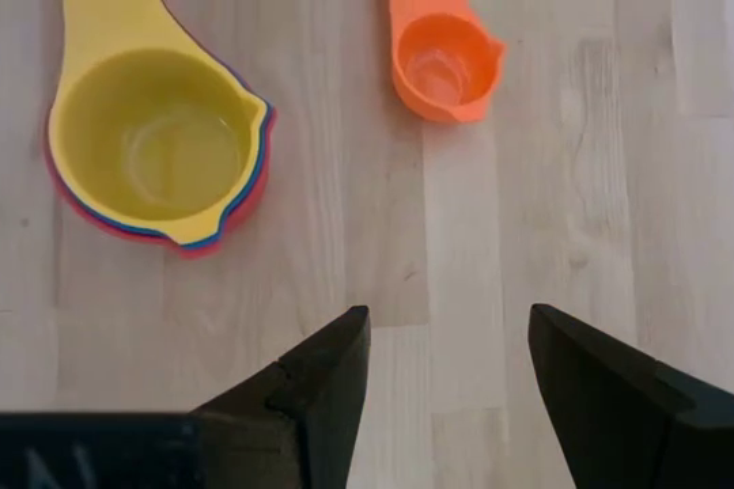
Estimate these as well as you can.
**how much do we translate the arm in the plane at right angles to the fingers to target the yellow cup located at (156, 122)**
5.3 inches to the left, 1.5 inches up

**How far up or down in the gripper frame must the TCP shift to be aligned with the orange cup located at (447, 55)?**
2.8 inches up

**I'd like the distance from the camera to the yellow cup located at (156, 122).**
About 8.6 inches

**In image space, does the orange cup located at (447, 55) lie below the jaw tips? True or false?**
False

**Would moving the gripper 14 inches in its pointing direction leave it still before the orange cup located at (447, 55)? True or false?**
False

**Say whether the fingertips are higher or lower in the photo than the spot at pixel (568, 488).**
Higher

